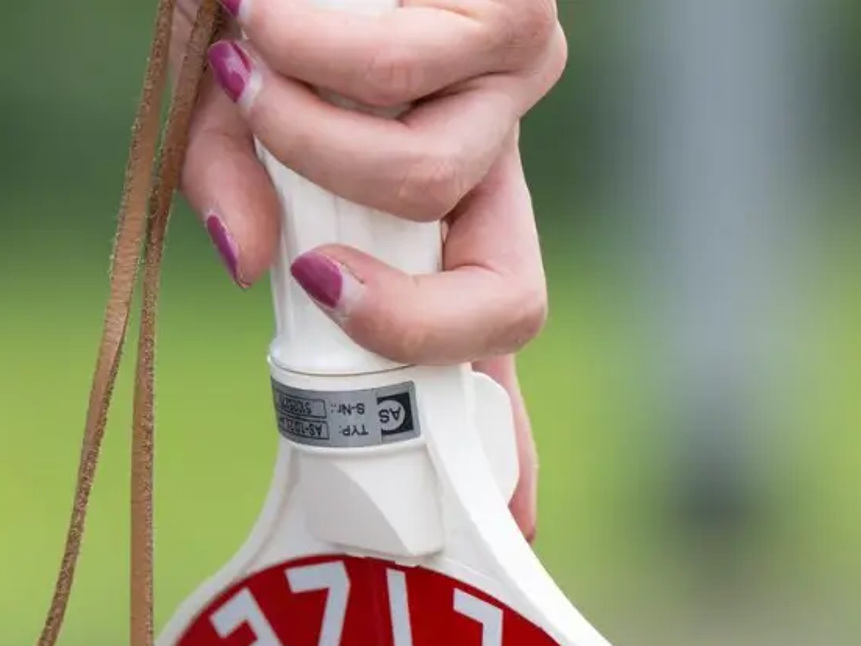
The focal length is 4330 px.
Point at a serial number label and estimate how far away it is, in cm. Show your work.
Pixel: (346, 416)
Opposite edges: (277, 416), (414, 415)
Apparent size = √((414 - 277)² + (416 - 415)²) = 137 px
Real size ≈ 2.3 cm
Depth = focal length · real size / apparent size = 4330 · 2.3 / 137 = 72.7 cm
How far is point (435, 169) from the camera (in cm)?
70.1
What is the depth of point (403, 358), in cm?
71.5
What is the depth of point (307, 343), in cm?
72.7
